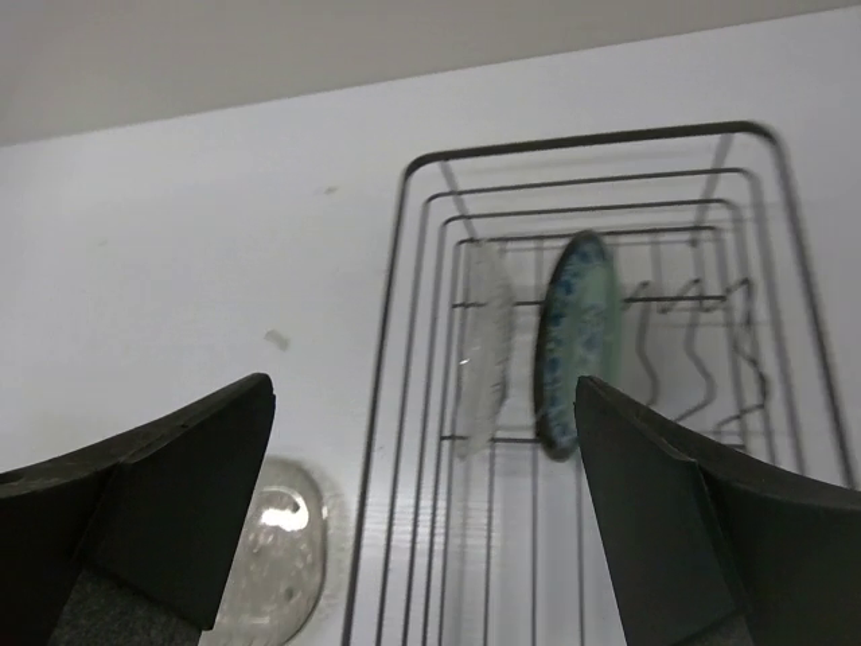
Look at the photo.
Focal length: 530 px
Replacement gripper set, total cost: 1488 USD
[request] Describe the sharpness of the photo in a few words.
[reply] Soft and somewhat blurry
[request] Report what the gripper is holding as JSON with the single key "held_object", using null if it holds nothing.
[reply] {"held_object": null}
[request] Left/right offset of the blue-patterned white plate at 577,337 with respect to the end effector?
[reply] About 3.8 inches to the right, I think.
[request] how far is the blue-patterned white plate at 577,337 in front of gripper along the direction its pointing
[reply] The blue-patterned white plate at 577,337: 5.4 inches.
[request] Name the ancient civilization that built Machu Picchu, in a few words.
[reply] The Inca
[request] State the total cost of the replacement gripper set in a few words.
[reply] 1488 USD
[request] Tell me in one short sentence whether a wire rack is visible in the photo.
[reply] Yes, there is a wire rack in the photo.
